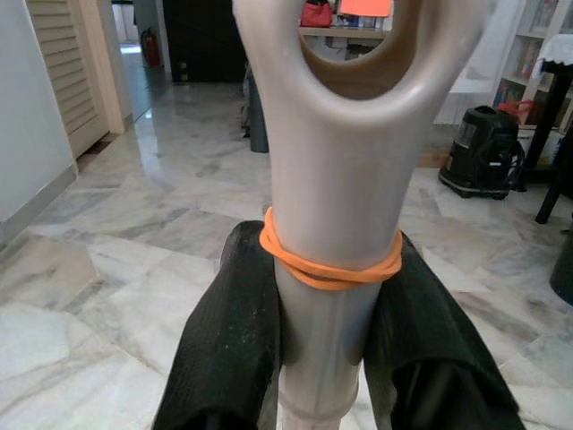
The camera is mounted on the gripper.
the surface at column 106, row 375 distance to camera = 95 centimeters
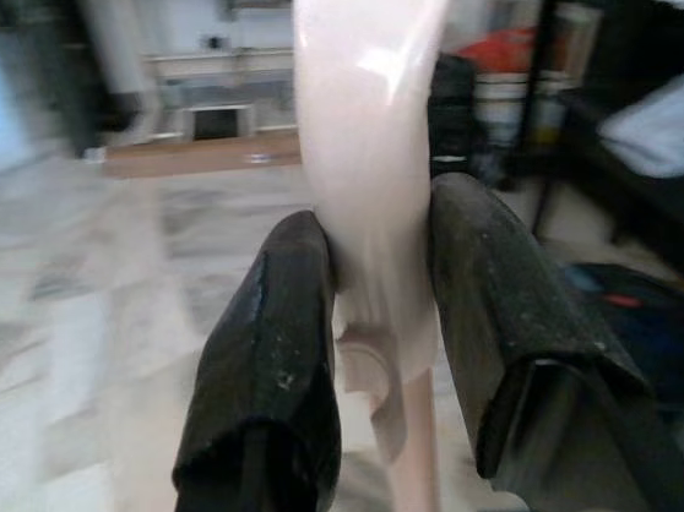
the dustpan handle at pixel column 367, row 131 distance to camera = 8 centimeters
